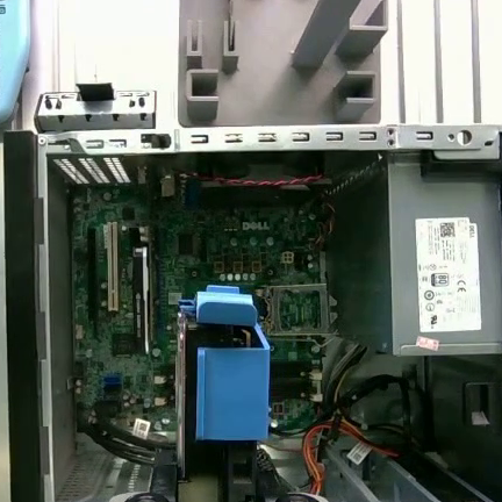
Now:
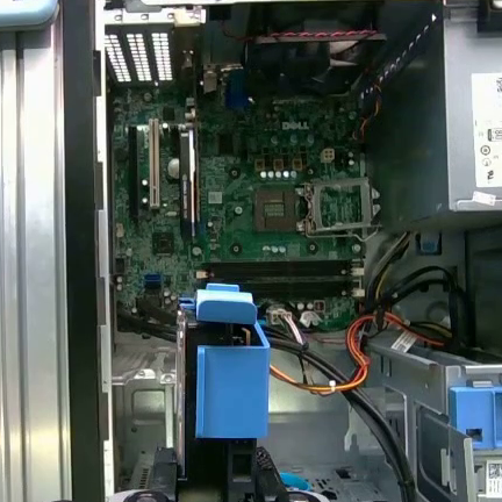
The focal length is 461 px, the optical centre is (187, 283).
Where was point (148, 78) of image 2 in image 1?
[106, 181]
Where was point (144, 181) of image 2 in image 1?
[103, 283]
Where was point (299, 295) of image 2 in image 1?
hidden
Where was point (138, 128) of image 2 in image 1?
[98, 229]
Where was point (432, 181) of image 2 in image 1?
[379, 318]
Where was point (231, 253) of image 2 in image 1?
hidden
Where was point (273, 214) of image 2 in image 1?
hidden
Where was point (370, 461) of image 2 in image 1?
out of view
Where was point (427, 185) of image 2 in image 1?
[375, 318]
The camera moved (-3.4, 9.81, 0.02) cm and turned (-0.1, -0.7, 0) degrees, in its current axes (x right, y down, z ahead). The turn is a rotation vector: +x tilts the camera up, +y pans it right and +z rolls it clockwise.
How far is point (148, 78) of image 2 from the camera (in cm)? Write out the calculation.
In image 1: (106, 181)
Lens distortion: small
Without the rotation = (106, 181) rotated by (0.1, 0.7, 0) degrees = (112, 180)
Disparity in y = 180 - 78 = 102 px
Pixels from centre = 180 - 283 = -103 px
Depth = (focal length * move down - pixels from centre * move ahead) / disparity = (461 * 9.81 - (-103) * 0.02) / 102 = (4522.41 - (-2.06)) / 102 = 4524.47 / 102 = 44.4 cm
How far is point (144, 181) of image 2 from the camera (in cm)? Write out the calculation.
In image 1: (103, 283)
Lens distortion: small
Without the rotation = (103, 283) rotated by (0.1, 0.7, 0) degrees = (109, 282)
Disparity in y = 282 - 181 = 101 px
Pixels from centre = 282 - 283 = -1 px
Depth = (focal length * move down - pixels from centre * move ahead) / disparity = (461 * 9.81 - (-1) * 0.02) / 101 = (4522.41 - (-0.02)) / 101 = 4522.43 / 101 = 44.8 cm
